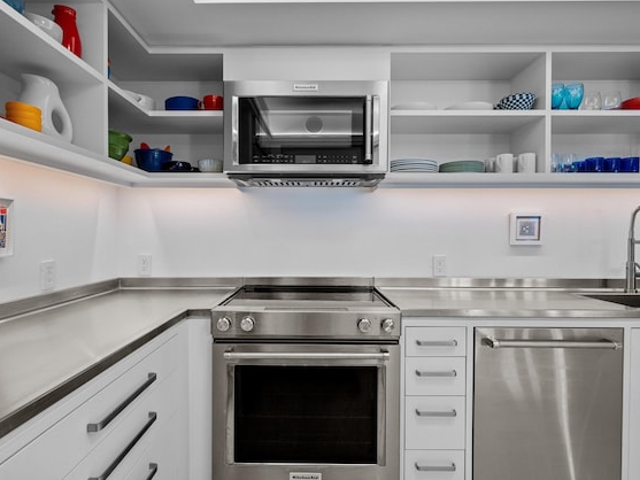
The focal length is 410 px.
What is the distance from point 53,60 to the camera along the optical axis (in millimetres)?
1306

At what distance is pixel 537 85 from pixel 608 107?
15.3 inches

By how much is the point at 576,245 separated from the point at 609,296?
11.9 inches

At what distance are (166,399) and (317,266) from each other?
3.52 ft

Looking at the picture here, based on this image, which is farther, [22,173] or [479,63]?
[479,63]

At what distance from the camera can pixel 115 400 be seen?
1.04 m

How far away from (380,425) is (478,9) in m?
1.70

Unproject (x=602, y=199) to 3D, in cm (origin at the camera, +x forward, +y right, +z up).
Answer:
(224, 151, 22)

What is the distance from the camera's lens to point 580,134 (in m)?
2.24

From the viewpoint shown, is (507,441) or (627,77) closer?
(507,441)

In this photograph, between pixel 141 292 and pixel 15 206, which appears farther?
pixel 141 292

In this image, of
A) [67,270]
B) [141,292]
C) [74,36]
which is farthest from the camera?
[141,292]

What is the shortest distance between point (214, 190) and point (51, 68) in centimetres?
96

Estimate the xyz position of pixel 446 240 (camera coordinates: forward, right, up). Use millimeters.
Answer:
(2260, 688, -3)

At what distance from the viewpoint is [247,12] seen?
1673mm

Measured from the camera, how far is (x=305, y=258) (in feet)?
7.38

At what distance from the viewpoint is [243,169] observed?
1784 millimetres

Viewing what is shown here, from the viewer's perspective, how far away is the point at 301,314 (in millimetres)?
1589

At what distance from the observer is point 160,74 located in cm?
211

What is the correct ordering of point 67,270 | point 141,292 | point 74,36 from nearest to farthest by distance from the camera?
point 74,36
point 67,270
point 141,292

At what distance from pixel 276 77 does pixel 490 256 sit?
1.45 m

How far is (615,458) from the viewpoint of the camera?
162 centimetres

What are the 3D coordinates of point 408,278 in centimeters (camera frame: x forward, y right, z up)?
(224, 48, -21)
